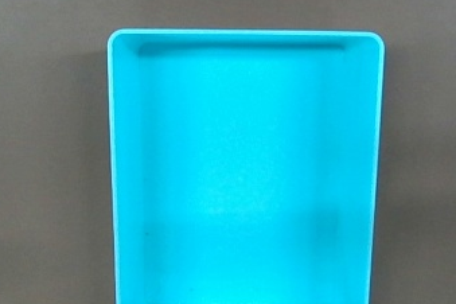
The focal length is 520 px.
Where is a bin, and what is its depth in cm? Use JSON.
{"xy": [244, 203], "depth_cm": 56.7}
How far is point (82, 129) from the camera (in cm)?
55.8
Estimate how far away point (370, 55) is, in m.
0.473
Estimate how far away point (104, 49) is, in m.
0.545
